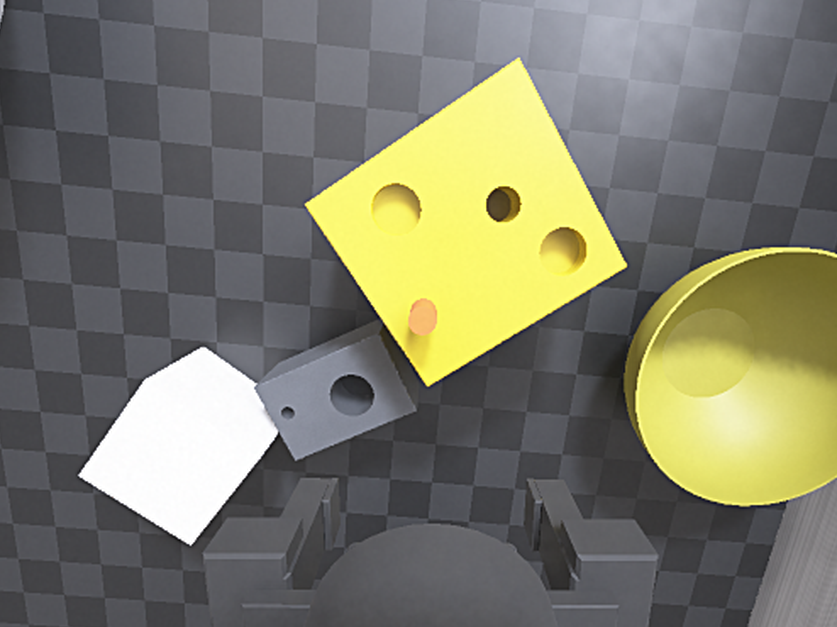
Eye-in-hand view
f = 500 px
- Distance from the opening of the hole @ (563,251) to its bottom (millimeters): 10
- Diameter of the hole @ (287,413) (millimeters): 6
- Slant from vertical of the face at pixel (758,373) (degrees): 58
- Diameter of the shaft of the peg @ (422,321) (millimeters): 10
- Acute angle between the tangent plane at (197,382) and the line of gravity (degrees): 0
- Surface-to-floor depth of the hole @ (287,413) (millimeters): 9
